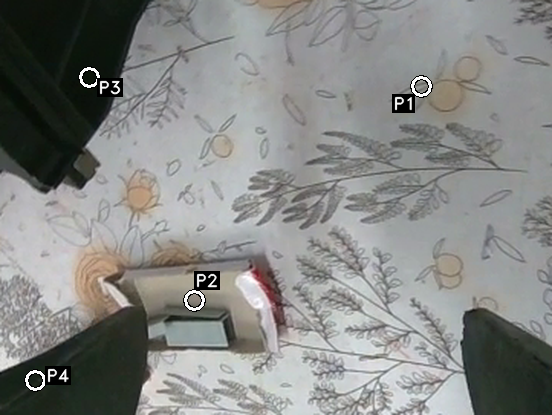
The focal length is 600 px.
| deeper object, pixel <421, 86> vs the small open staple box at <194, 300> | the small open staple box at <194, 300> |
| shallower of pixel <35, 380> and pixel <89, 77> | pixel <35, 380> |
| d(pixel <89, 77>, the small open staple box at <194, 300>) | 11.2cm |
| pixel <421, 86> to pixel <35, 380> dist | 15.5cm |
